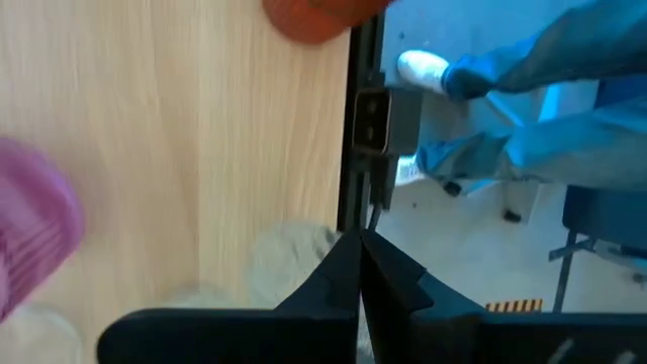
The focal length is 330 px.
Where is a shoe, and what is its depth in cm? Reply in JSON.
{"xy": [423, 66], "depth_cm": 111.4}
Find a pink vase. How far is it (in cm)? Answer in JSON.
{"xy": [41, 215], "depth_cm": 12.8}
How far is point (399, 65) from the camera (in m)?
1.14
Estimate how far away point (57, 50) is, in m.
0.15
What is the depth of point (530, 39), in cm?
86.1
